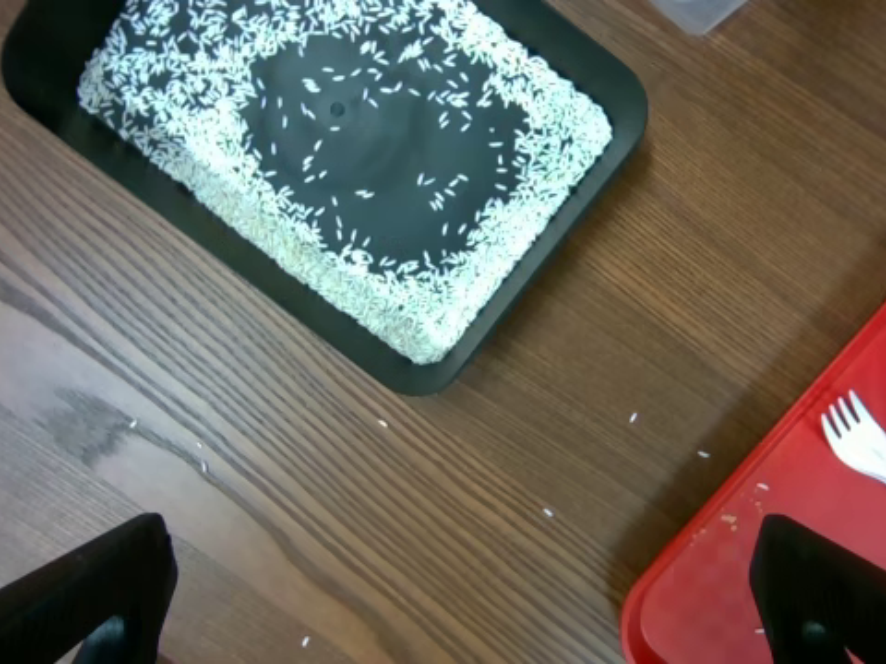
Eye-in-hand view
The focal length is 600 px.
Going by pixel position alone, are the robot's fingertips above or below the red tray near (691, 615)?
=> Above
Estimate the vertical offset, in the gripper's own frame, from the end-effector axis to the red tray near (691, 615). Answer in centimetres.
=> 22.3 centimetres down
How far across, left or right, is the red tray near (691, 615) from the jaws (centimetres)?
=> 12.8 centimetres right
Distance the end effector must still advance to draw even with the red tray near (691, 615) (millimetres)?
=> 165 millimetres
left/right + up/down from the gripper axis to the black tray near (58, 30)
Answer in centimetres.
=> 20.7 centimetres left; 7.8 centimetres up
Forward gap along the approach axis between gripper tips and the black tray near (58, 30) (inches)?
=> 10.4 inches
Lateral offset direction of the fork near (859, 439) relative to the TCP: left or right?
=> Right
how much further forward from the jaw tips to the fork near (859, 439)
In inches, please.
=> 7.5 inches
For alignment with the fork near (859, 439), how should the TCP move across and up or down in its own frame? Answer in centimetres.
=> 21.0 centimetres right; 11.9 centimetres down
